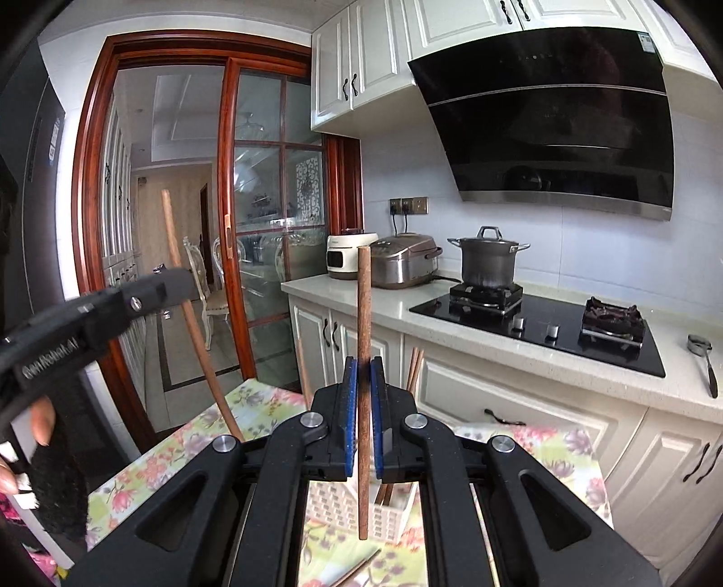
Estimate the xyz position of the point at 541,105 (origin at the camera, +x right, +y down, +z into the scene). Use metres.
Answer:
(0.566, -0.612, 0.587)

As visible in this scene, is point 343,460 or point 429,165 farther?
point 429,165

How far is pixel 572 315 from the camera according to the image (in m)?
0.72

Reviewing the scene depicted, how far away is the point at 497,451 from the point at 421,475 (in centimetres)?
2.2

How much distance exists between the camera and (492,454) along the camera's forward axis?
0.06 meters

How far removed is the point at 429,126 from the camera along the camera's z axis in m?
1.20

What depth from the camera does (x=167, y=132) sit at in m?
2.79

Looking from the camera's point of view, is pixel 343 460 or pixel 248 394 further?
pixel 248 394

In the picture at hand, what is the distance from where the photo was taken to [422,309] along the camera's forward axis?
0.88m

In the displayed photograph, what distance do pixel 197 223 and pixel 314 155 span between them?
4.72m

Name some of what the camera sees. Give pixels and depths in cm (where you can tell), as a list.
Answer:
- basket (329, 501): 26.1 cm
- loose chopstick (356, 570)
- floral tablecloth (189, 434): 44.7 cm
- glass sliding door (270, 216)

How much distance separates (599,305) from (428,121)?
1.15 meters

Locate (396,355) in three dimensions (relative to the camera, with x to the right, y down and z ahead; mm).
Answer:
(107, 187, 901)

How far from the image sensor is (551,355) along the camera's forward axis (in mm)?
526

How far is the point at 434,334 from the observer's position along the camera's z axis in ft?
2.41

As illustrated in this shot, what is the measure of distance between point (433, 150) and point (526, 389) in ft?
3.81

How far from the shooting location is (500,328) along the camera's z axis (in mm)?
699

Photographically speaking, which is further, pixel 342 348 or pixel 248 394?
pixel 342 348
